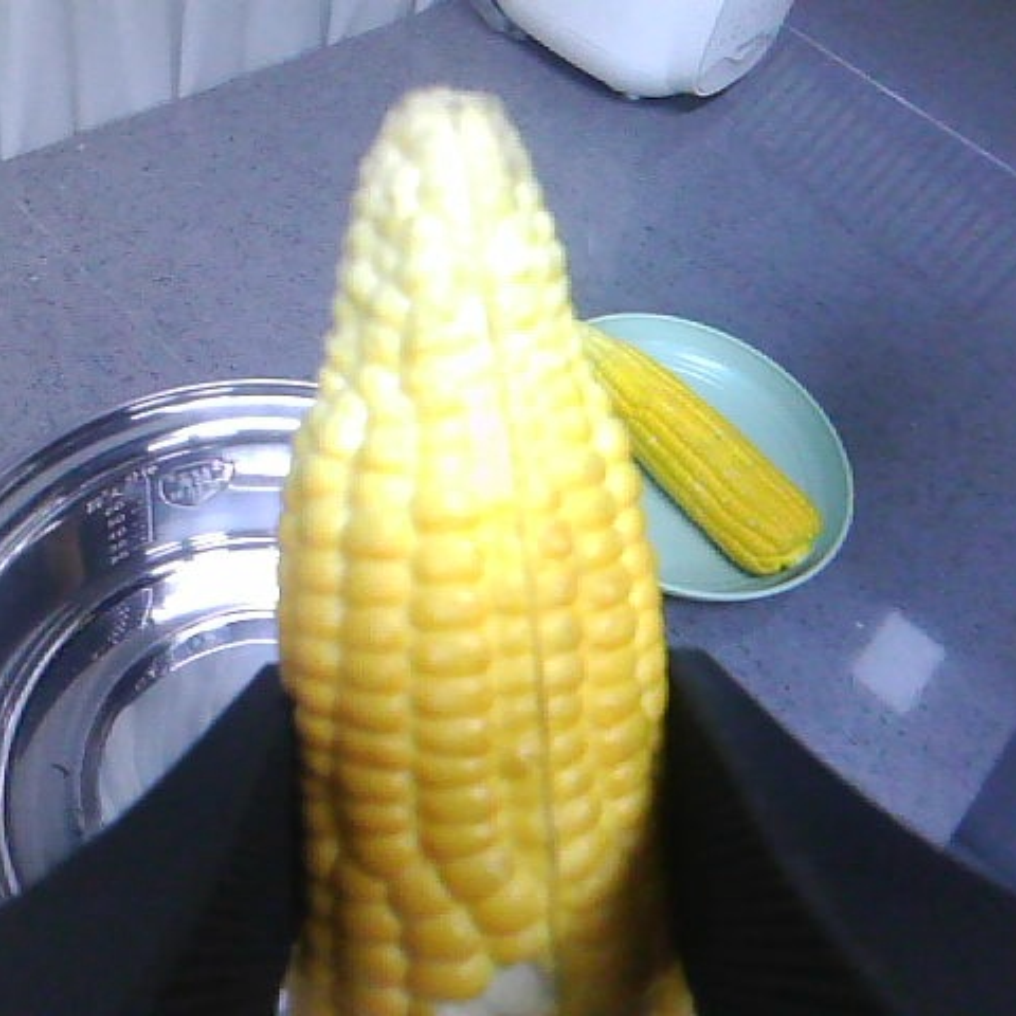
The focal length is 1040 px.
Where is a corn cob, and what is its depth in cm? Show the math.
Position in the image: (699, 456)
Endpoints: (654, 477), (718, 413)
Size in pixels = √((718 - 654)² + (477 - 413)²) = 91 px
Actual size ≈ 4.9 cm
Depth = focal length · actual size / size in pixels = 1040 · 4.9 / 91 = 56.0 cm
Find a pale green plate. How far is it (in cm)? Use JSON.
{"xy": [731, 375], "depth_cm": 63.7}
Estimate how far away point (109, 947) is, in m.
0.067
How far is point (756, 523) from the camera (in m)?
0.547
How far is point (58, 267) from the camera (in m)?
0.593
